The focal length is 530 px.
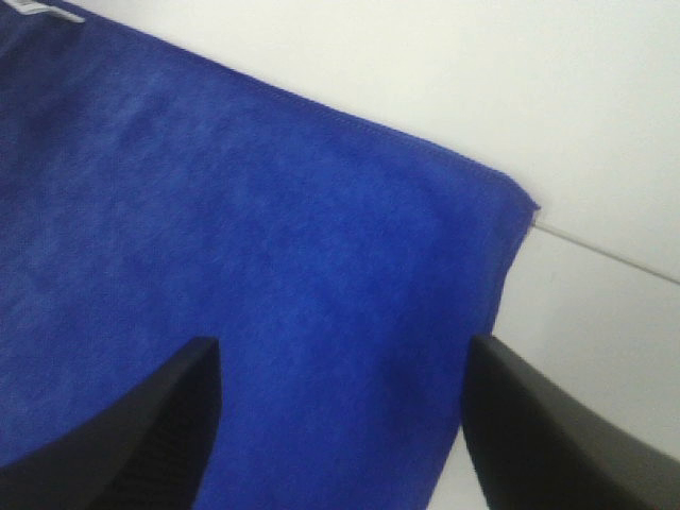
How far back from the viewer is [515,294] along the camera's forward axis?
9.04 inches

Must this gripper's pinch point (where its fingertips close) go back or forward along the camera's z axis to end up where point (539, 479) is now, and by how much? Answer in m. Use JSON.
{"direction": "back", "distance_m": 0.037}

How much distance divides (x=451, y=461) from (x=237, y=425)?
8.8cm

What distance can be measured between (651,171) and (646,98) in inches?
1.42

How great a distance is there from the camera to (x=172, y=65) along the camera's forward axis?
0.917ft

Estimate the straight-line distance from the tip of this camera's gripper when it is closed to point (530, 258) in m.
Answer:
0.142

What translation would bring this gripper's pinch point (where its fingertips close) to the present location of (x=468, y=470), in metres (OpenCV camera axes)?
(0.051, 0.062, 0.093)

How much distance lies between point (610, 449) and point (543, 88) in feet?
0.699

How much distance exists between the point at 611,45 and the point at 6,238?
303mm

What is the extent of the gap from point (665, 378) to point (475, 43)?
0.170 metres

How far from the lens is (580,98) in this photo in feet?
0.822

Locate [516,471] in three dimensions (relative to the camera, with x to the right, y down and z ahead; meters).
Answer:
(0.030, 0.040, 0.092)

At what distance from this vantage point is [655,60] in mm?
250

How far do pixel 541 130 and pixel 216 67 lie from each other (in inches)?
6.44

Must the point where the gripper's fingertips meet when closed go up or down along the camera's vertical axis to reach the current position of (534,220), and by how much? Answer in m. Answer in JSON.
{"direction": "up", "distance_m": 0.039}

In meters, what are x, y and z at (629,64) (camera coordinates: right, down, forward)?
(0.135, -0.080, 0.250)

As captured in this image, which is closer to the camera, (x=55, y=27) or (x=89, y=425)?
(x=89, y=425)

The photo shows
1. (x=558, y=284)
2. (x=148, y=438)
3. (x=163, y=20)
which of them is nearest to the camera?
(x=148, y=438)

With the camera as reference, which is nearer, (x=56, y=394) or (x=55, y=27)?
(x=56, y=394)

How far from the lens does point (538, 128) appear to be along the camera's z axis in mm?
249

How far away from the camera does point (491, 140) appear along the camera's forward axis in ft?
0.822

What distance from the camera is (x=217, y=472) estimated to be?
21.7 centimetres

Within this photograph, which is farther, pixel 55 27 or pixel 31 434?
pixel 55 27

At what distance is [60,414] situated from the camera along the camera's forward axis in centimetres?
23.2

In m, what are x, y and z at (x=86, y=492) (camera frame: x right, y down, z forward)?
(-0.029, 0.030, 0.062)

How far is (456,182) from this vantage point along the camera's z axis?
23.6 centimetres

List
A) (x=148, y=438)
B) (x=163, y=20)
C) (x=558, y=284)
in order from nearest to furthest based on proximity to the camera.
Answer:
(x=148, y=438) < (x=558, y=284) < (x=163, y=20)
